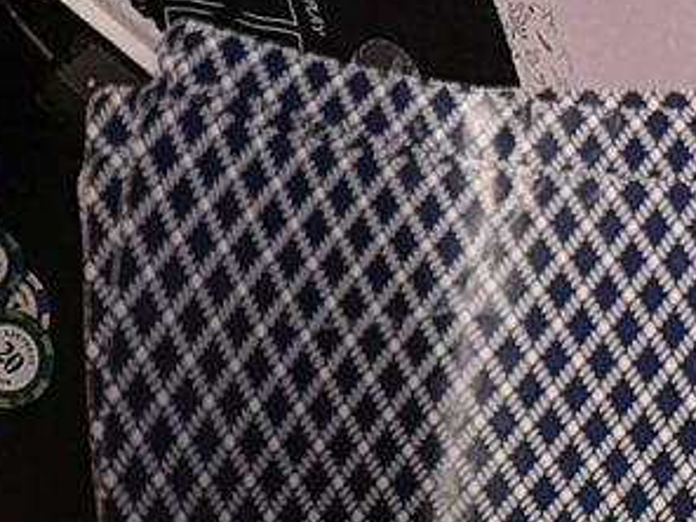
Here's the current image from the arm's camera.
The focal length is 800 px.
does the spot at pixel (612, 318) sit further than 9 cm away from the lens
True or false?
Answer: false
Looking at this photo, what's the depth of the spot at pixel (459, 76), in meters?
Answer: about 0.59 m
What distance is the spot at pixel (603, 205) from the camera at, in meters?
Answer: about 0.07 m
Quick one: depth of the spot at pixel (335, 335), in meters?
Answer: about 0.07 m
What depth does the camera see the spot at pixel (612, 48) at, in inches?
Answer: about 28 in
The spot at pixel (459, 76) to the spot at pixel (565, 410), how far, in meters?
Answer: about 0.55 m
